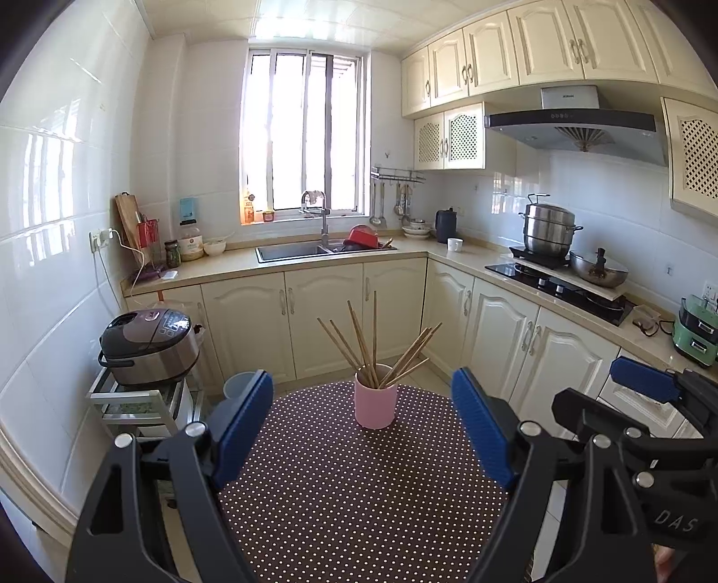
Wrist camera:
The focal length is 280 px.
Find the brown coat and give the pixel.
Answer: Not in frame
Give a pixel on a brown polka-dot cloth, and its distance along the optical axis in m.
Answer: (350, 493), 0.37 m
What depth would a depth sensor at the camera report for the stove? Round it.
Answer: Approx. 0.99 m
How far does the pink cup lie from the point of view of this shot? Round it.
Answer: Approx. 0.48 m
